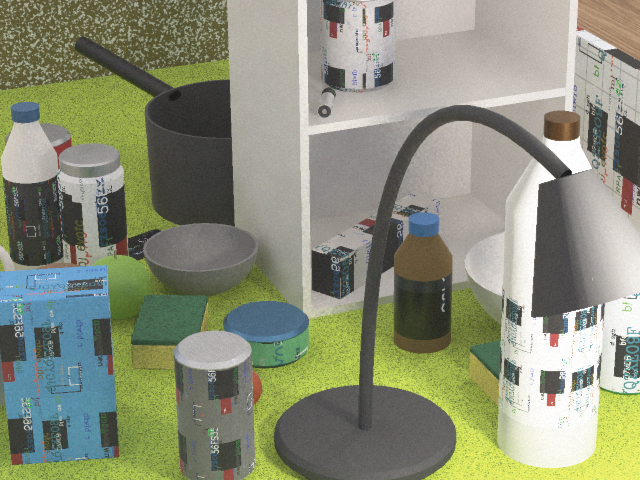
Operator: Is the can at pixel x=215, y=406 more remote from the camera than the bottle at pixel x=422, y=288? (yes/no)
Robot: no
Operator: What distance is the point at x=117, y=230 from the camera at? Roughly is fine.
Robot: approx. 184 cm
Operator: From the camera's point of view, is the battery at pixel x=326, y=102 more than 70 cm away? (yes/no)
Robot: yes
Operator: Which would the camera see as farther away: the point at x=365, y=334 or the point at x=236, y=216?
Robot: the point at x=236, y=216
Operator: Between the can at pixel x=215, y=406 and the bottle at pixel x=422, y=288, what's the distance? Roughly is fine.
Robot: approx. 31 cm
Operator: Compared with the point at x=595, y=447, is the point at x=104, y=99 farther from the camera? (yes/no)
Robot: yes
